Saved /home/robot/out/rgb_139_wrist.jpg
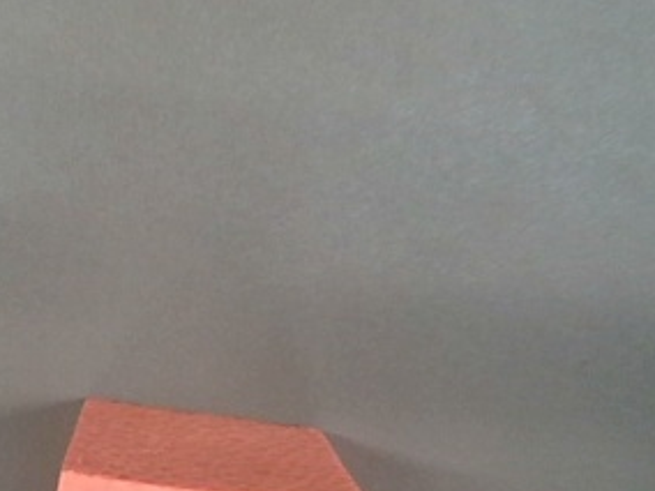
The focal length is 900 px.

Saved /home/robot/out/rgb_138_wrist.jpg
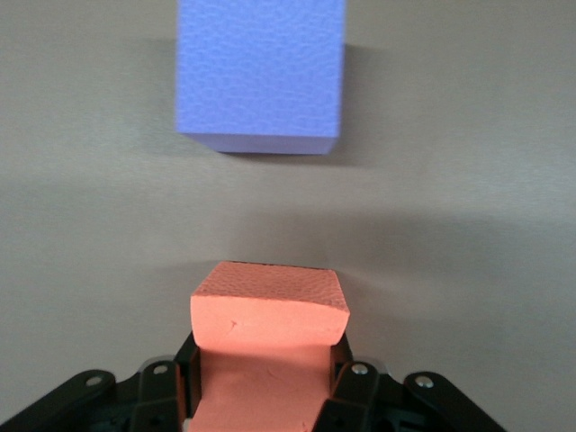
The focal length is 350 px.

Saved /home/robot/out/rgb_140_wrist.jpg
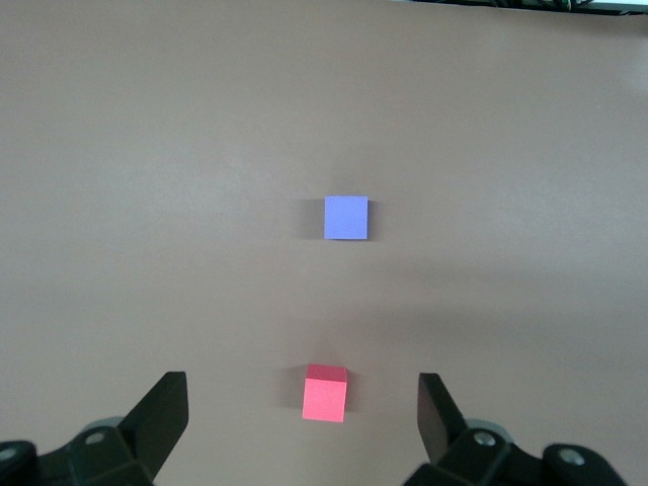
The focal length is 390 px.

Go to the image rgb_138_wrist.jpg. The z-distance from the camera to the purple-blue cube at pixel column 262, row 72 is 12 cm.
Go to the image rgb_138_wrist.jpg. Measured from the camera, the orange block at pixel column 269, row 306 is 13 cm away.
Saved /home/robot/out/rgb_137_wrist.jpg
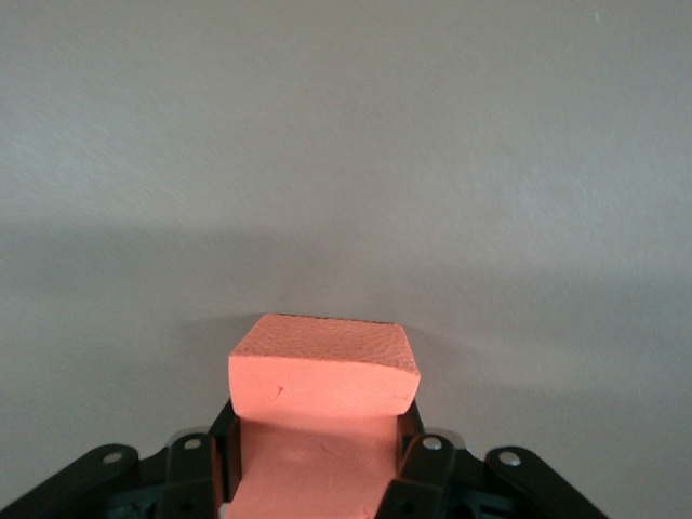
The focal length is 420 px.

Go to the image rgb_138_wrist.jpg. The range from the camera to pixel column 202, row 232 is 19 cm.
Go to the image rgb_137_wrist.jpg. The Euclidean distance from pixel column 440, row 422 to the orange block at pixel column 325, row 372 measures 8 cm.
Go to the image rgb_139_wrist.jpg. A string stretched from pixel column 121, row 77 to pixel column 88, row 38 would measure 1 cm.
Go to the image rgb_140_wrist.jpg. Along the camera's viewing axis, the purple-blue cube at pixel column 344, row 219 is 56 cm out.
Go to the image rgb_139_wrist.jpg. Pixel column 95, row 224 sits 21 cm from the camera.
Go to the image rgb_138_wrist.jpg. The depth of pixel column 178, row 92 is 12 cm.
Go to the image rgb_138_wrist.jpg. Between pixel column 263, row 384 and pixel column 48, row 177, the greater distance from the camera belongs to pixel column 48, row 177.
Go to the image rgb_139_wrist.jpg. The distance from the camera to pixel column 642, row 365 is 24 cm.
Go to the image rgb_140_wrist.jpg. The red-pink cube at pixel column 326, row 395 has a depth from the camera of 57 cm.
